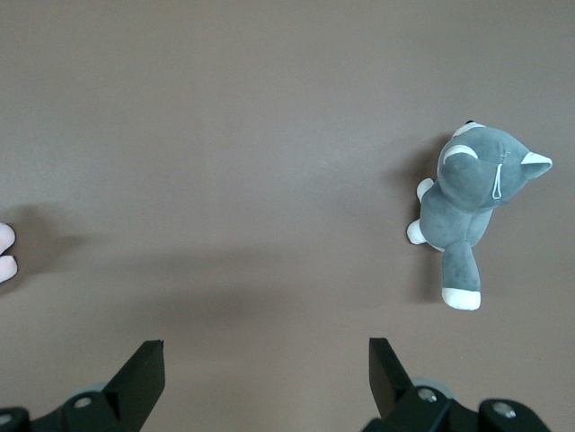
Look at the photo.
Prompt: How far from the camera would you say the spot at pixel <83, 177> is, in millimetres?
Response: Around 584 millimetres.

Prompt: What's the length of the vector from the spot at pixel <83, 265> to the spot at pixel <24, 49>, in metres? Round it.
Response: Around 0.37 metres.

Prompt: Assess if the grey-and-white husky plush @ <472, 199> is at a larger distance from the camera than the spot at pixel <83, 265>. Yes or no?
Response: No.

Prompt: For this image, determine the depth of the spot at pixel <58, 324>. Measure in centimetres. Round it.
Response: Around 60 centimetres.

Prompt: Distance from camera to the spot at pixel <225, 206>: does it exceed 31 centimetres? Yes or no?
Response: Yes.

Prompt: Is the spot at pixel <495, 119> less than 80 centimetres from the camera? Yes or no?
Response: Yes.

